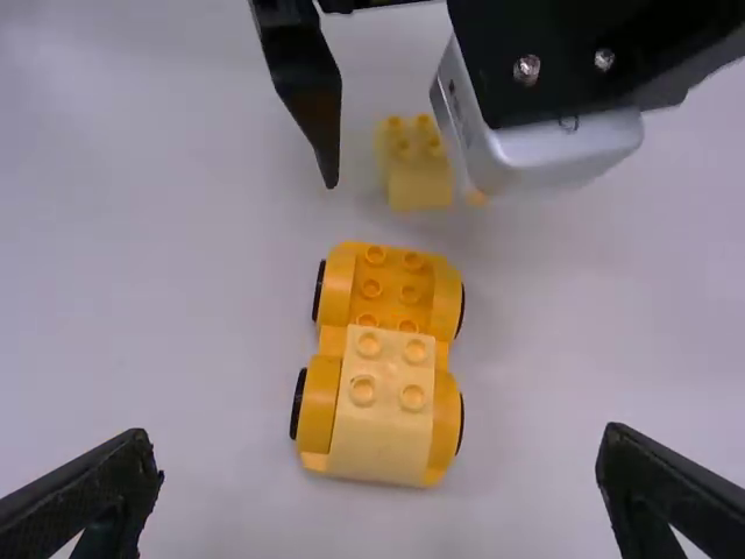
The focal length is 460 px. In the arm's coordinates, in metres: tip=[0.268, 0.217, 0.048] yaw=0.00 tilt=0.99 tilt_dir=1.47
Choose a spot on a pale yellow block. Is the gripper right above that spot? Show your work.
Pale yellow block: pixel (388, 402)
Going straight down, the gripper lands at: (342, 497)
Offset right in the picture ~ 0.011 m
Offset up in the picture ~ 0.025 m
Picture right, in the arm's axes = (cos(yaw), sin(yaw)) = (cos(0.00), sin(0.00)) = (1.000, 0.000)
Picture up, in the arm's axes = (-sin(yaw), cos(yaw)) = (0.000, 1.000)
Move = offset right * picture right + offset up * picture up = 0.011 * (1.000, 0.000) + 0.025 * (0.000, 1.000) = (0.011, 0.025) m
Target = tip + move = (0.268, 0.217) + (0.011, 0.025) = (0.279, 0.242) m
Distance to move = sqrt(0.011**2 + 0.025**2) = 0.027 m
Lined up (within 0.02 m)? 0.027 >= 0.02, so no
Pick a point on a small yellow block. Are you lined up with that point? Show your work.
Small yellow block: pixel (417, 181)
Going straight down, the gripper lands at: (342, 497)
Offset right in the picture ~ 0.031 m
Offset up in the picture ~ 0.143 m
Picture right, in the arm's axes = (cos(yaw), sin(yaw)) = (cos(0.00), sin(0.00)) = (1.000, 0.000)
Picture up, in the arm's axes = (-sin(yaw), cos(yaw)) = (0.000, 1.000)
Move = offset right * picture right + offset up * picture up = 0.031 * (1.000, 0.000) + 0.143 * (0.000, 1.000) = (0.031, 0.143) m
Target = tip + move = (0.268, 0.217) + (0.031, 0.143) = (0.299, 0.360) m
Distance to move = sqrt(0.031**2 + 0.143**2) = 0.146 m
Lined up (within 0.02 m)? 0.146 >= 0.02, so no
